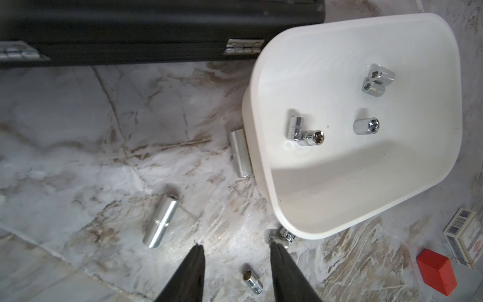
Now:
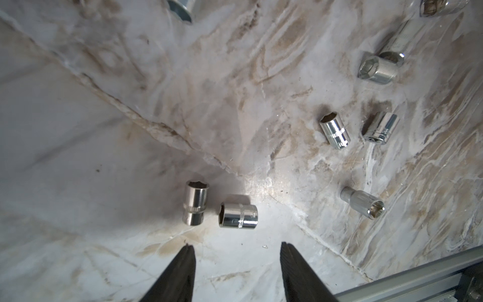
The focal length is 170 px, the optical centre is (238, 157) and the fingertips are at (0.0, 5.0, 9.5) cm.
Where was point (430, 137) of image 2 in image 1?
[332, 268]
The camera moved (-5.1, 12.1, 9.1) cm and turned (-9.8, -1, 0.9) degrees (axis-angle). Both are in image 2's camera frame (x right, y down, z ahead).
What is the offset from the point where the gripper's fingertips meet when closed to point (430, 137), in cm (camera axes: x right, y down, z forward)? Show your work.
Match in image 1: (332, 268)
Lens distortion: small
Without the rotation = (332, 268) rotated by (9.8, 1, -0.9) degrees = (329, 230)
Parallax in x = 329 - 430 = -101 px
Pixels from centre = 329 - 238 = 91 px
Depth = (focal length × move right - pixels from centre × move ahead) / parallax = (170 × (-5.1) - 91 × 9.1) / (-101) = (-867 - 828.1) / (-101) = -1695.1 / (-101) = 16.8 cm
Right of the camera ≈ 19.0 cm
Down from the camera ≈ -1.8 cm
From the fingertips = (right, down, depth) - fingertips = (19.0, -1.8, 16.8) - (0.0, 5.0, 9.5) = (19.0, -6.8, 7.3) cm
If I closed now, would that point be between the fingertips? no
